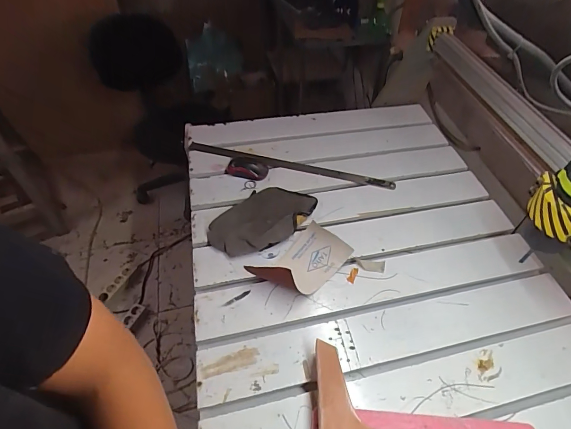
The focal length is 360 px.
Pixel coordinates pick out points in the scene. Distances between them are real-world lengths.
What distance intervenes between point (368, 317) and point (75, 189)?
71.20 inches

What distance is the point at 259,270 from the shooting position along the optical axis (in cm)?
63.7

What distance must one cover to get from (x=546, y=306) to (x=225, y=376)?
0.59 metres

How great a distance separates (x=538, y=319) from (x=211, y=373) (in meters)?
0.58

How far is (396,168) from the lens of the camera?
0.87 metres

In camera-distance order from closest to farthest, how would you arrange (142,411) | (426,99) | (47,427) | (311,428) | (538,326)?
(47,427)
(142,411)
(311,428)
(538,326)
(426,99)

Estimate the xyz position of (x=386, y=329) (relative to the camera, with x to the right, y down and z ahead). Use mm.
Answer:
(178, 202, 609)

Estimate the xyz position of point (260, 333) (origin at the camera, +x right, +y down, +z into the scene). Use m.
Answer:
(-0.041, 0.204, 0.617)

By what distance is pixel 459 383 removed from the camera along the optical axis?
54.8 centimetres

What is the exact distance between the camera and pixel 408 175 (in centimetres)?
85.8

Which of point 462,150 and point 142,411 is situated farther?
point 462,150

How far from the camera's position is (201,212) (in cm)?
78.9

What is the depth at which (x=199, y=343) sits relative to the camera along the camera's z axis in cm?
61.3

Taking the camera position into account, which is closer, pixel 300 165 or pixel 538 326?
pixel 538 326

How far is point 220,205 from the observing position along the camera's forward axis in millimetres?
803

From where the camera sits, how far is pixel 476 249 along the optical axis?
0.72 meters

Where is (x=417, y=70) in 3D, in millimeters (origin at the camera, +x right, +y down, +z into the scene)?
(382, -417, 998)

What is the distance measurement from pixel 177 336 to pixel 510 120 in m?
1.39

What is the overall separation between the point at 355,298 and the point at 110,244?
4.631ft

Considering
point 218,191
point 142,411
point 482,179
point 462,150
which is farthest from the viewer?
point 462,150

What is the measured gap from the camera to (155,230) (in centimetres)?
176.1

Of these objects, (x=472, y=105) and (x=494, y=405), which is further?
(x=472, y=105)

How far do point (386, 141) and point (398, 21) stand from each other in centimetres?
72.9
